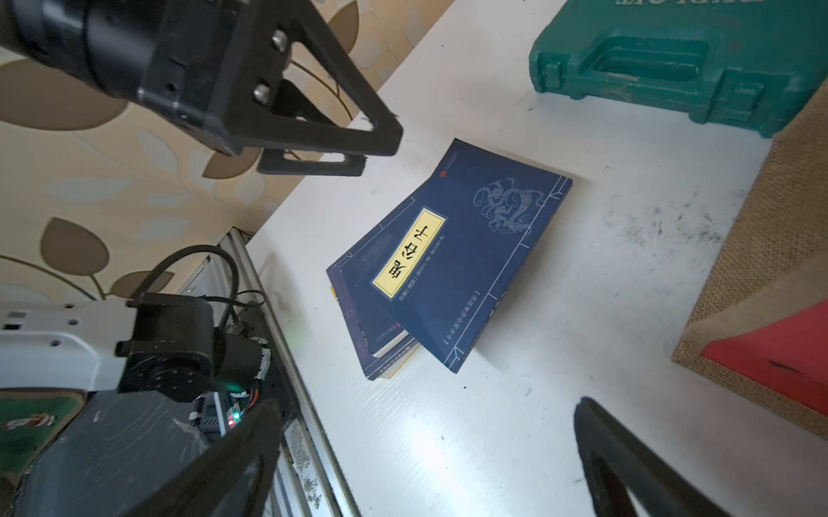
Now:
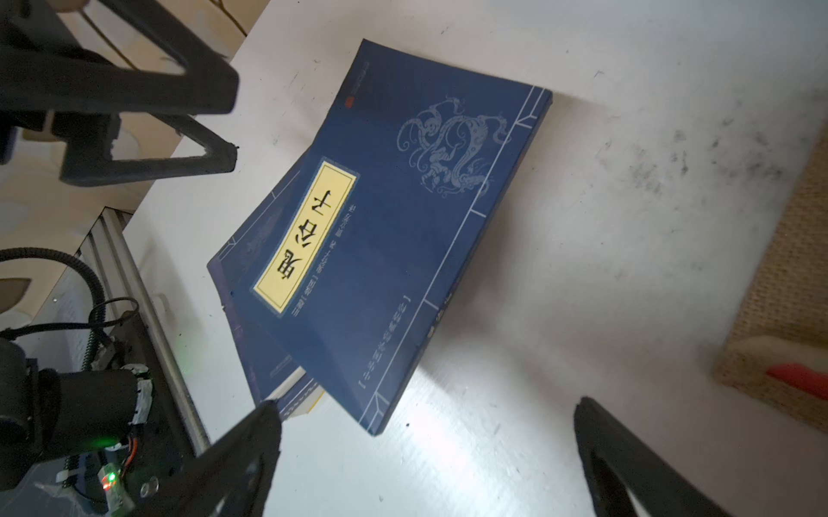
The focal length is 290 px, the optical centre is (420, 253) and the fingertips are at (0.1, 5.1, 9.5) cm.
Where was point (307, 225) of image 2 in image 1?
[410, 246]
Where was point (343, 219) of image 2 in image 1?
[436, 244]
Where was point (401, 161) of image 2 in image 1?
[476, 212]
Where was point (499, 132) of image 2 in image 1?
[539, 200]
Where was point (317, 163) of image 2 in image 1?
[419, 209]
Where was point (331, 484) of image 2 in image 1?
[406, 427]
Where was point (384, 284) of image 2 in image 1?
[461, 284]
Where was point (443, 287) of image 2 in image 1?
[501, 287]
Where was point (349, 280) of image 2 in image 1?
[438, 280]
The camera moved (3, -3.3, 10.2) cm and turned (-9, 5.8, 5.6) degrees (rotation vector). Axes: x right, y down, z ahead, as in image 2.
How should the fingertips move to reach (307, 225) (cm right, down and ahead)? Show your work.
In image 1: (410, 246)
Lens distortion: small
Without the rotation = (410, 246) rotated by (9, -5.8, -5.6) degrees = (377, 202)
Shift in x = 377 − 307 = 70 px
Pixels from centre = 377 − 420 = -43 px
Depth = (focal length × move right − pixels from centre × move ahead) / shift = (290 × 3 − (-43) × 10.2) / 70 = (870 − (-438.6)) / 70 = 1308.6 / 70 = 18.7 cm
Right of the camera = (x − centre x) × depth / focal length = (307 − 420) × 18.7 / 290 = -7.3 cm
Down from the camera = (y − centre y) × depth / focal length = (225 − 253) × 18.7 / 290 = -1.8 cm
Offset = (right, down, depth) − fingertips = (-7.3, -1.8, 18.7) − (0.1, 5.1, 9.5) = (-7.4, -6.9, 9.2) cm
Between the fingers? no
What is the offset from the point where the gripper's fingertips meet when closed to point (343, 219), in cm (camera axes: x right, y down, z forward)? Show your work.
In image 1: (436, 244)
Lens distortion: small
Without the rotation = (436, 244) rotated by (9, -5.8, -5.6) degrees = (403, 198)
Shift in x = 403 − 343 = 60 px
Pixels from centre = 403 − 420 = -17 px
Depth = (focal length × move right − pixels from centre × move ahead) / shift = (290 × 3 − (-17) × 10.2) / 60 = (870 − (-173.4)) / 60 = 1043.4 / 60 = 17.4 cm
Right of the camera = (x − centre x) × depth / focal length = (343 − 420) × 17.4 / 290 = -4.6 cm
Down from the camera = (y − centre y) × depth / focal length = (219 − 253) × 17.4 / 290 = -2.0 cm
Offset = (right, down, depth) − fingertips = (-4.6, -2.0, 17.4) − (0.1, 5.1, 9.5) = (-4.7, -7.1, 7.9) cm
Between the fingers? no
